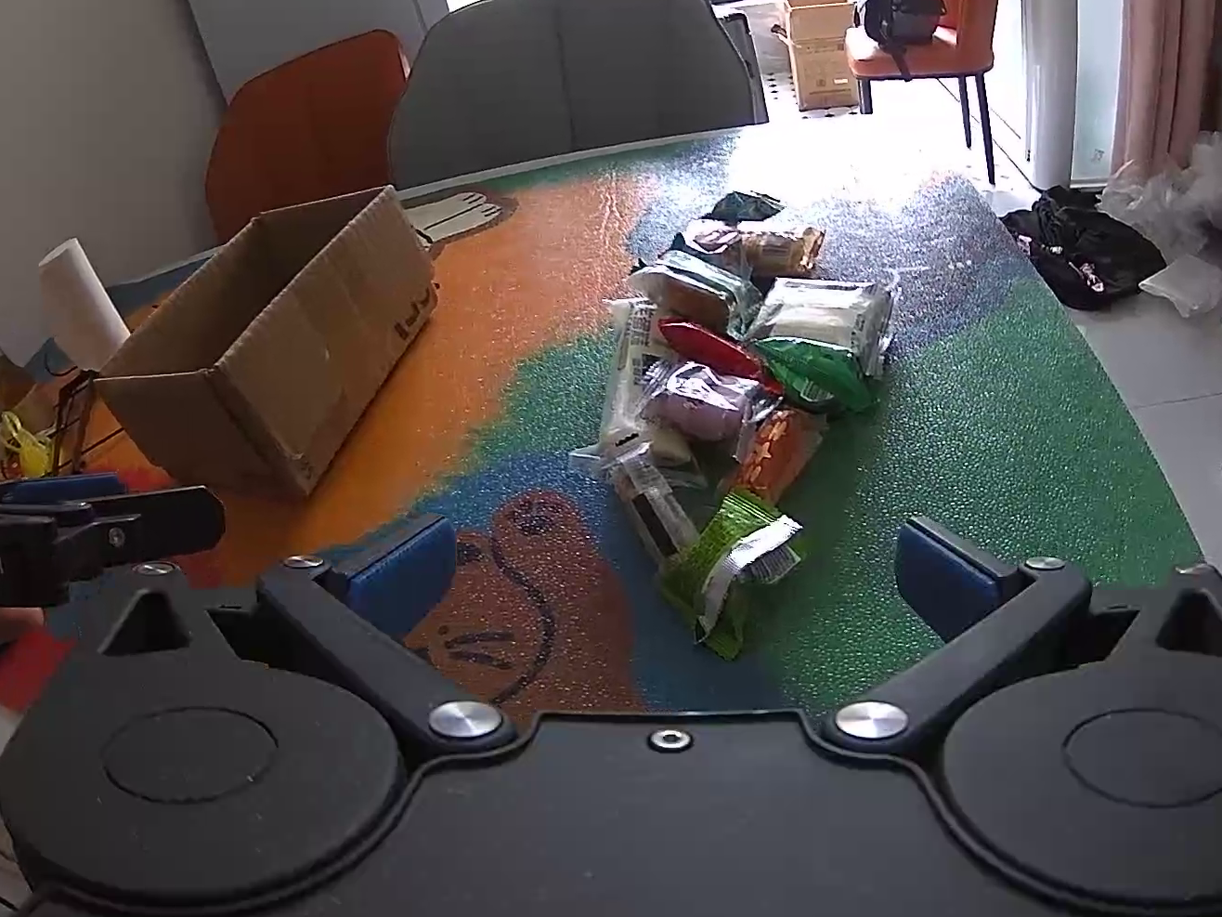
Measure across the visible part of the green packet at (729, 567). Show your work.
Actual size ≈ 5.8 cm
Edge pixels: (690, 626), (771, 505)
Apparent size = sqrt((771 - 690)^2 + (626 - 505)^2) = 146 px
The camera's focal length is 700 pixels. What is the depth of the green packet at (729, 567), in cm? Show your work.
Depth = focal length * actual size / apparent size = 700 * 5.8 / 146 = 27.8 cm
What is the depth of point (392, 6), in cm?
99.6
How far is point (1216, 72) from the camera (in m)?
1.320
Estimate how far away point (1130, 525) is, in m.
0.244
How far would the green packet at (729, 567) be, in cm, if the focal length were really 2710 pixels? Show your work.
Depth = focal length * actual size / apparent size = 2710 * 5.8 / 146 = 107.7 cm
